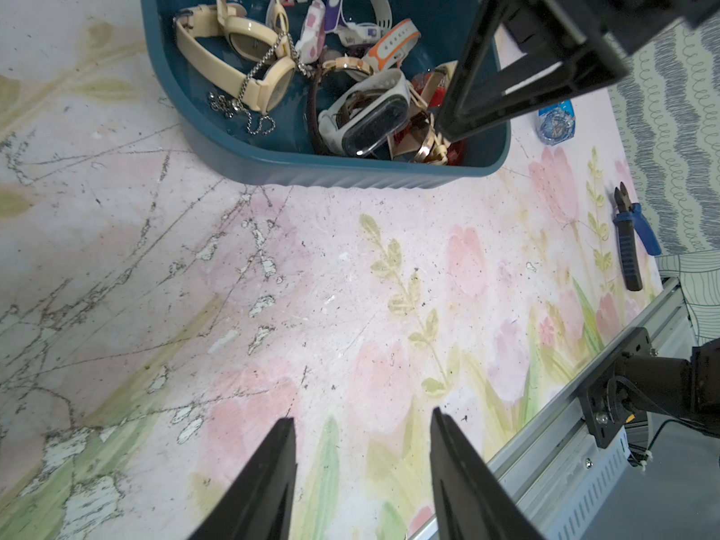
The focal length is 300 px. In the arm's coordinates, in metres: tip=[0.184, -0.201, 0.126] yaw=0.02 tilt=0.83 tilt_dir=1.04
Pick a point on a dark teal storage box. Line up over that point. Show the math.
Dark teal storage box: pixel (276, 158)
Where the gripper would land: (275, 383)
Gap right in the picture ≈ -0.023 m
Gap up in the picture ≈ 0.106 m
Picture right, in the arm's axes = (cos(yaw), sin(yaw)) = (cos(0.02), sin(0.02)) = (1.000, 0.020)
Picture up, in the arm's axes = (-sin(yaw), cos(yaw)) = (-0.020, 1.000)
Move = gap right × picture right + gap up × picture up = -0.023 × (1.000, 0.020) + 0.106 × (-0.020, 1.000) = (-0.025, 0.106) m
Target = tip + move = (0.184, -0.201) + (-0.025, 0.106) = (0.159, -0.095) m
Distance to move = √((-0.025)² + 0.106²) = 0.109 m
Lined up to begin with (within 0.02 m)? 0.109 ≥ 0.02, so no
